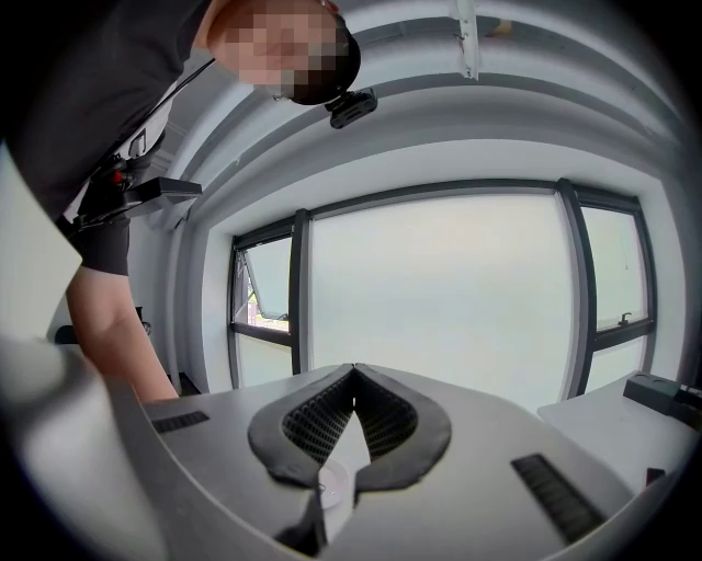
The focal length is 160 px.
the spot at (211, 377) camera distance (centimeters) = 113.2
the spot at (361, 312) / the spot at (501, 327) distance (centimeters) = 73.3
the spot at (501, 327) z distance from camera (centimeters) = 63.5
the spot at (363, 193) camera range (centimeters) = 87.0
